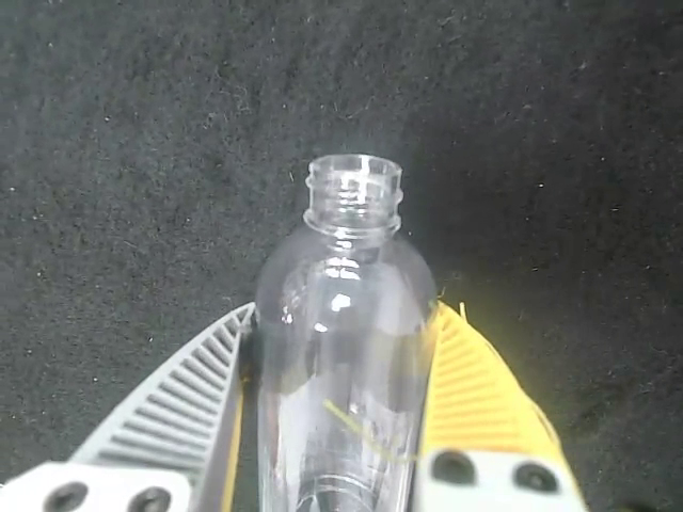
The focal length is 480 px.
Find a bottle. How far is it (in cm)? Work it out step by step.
Position in the image: (347, 292)
Endpoints: (259, 333), (430, 333)
Apparent size = 430 − 259 = 171 px
Physical size ≈ 3.9 cm
Depth = focal length × physical size ÷ apparent size = 480 × 3.9 ÷ 171 = 10.9 cm
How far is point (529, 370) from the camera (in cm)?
18.1
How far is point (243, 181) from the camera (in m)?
0.16
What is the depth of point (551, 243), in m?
0.17
